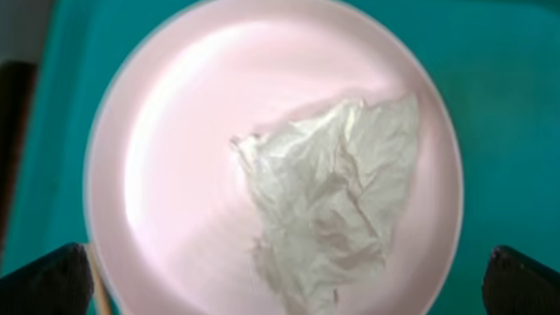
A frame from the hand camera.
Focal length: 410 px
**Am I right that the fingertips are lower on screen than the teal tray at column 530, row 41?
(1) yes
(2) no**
(1) yes

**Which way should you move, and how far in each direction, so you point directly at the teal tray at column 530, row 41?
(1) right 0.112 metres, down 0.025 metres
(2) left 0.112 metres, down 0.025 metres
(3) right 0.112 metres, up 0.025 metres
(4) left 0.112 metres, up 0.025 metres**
(3) right 0.112 metres, up 0.025 metres

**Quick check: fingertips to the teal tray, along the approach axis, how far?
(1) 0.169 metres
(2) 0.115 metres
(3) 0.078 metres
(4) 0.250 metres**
(2) 0.115 metres

